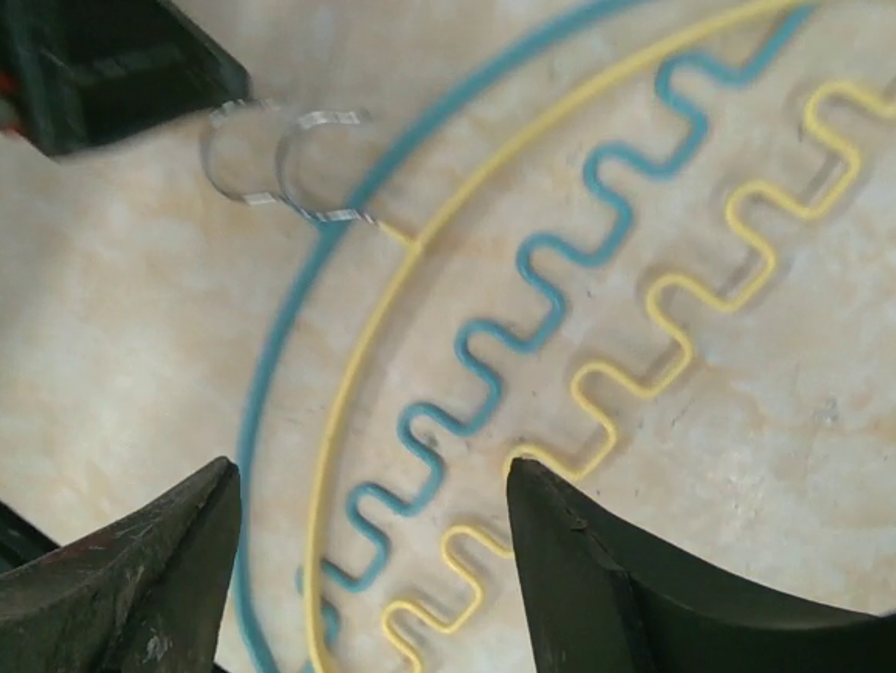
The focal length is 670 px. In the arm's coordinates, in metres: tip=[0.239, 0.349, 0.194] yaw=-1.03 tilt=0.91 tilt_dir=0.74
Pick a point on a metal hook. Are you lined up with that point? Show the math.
Metal hook: pixel (355, 117)
Where the gripper would land if it went straight down: (473, 426)
Error right in the image ~ -0.056 m
Error up in the image ~ 0.146 m
Image right, in the arm's axes = (cos(yaw), sin(yaw)) = (cos(-1.03), sin(-1.03)) = (0.515, -0.857)
Image up, in the arm's axes = (-sin(yaw), cos(yaw)) = (0.857, 0.515)
Move = error right * image right + error up * image up = -0.056 * (0.515, -0.857) + 0.146 * (0.857, 0.515) = (0.096, 0.123) m
Goal = tip + move = (0.239, 0.349) + (0.096, 0.123) = (0.335, 0.472) m
Distance to move = sqrt(0.096**2 + 0.123**2) = 0.156 m
Lined up (within 0.02 m)? 0.156 >= 0.02, so no
